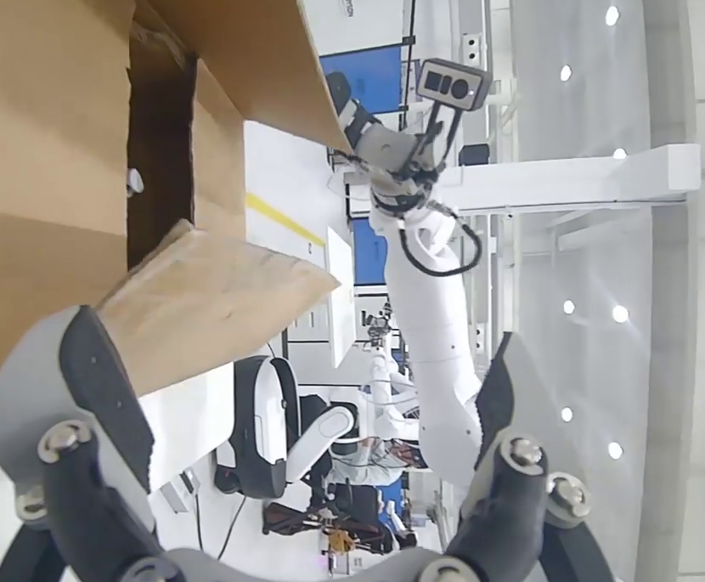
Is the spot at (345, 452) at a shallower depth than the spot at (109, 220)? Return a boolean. False
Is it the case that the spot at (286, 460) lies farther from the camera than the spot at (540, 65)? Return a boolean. False
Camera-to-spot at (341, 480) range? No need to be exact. 8 ft
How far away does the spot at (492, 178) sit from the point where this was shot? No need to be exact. 18 ft
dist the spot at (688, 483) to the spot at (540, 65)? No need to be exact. 19 ft
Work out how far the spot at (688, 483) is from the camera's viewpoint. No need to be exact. 15 ft
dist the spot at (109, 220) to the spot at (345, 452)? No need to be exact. 7 ft
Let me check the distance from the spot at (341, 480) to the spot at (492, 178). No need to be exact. 15 ft
